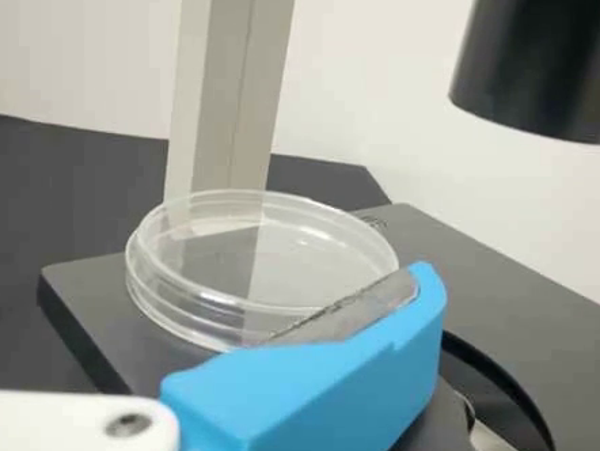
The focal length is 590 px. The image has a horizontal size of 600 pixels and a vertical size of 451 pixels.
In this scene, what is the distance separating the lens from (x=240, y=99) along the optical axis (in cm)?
23.4

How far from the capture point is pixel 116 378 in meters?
0.133

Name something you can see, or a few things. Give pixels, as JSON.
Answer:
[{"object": "black condenser tube", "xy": [574, 6]}, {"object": "cream pillar", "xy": [230, 31]}, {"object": "petri dish", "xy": [255, 258]}]

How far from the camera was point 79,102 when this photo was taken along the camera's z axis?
68.8 cm

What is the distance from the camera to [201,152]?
235 millimetres

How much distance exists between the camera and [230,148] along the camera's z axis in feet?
0.794
